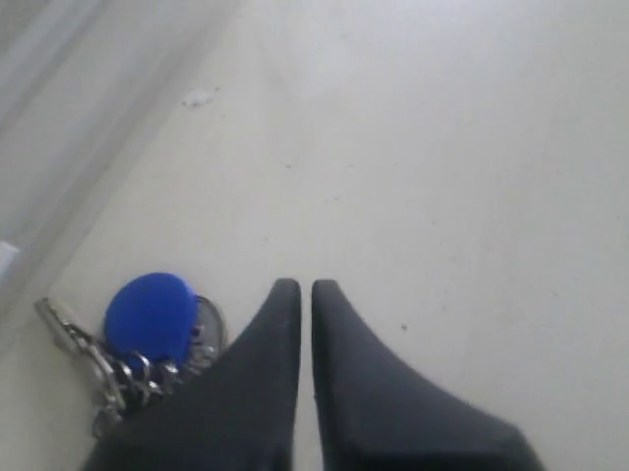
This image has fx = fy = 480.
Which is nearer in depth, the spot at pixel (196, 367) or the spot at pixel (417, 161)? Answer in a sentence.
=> The spot at pixel (196, 367) is the nearer one.
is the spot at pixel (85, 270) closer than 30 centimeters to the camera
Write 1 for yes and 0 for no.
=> 1
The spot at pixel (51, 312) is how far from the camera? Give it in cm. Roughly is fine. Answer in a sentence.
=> It's roughly 18 centimeters from the lens.
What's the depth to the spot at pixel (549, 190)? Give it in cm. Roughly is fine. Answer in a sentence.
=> The camera is 20 centimeters from the spot at pixel (549, 190).
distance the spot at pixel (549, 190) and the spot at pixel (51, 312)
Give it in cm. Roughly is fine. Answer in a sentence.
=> It comes to 20 centimeters.
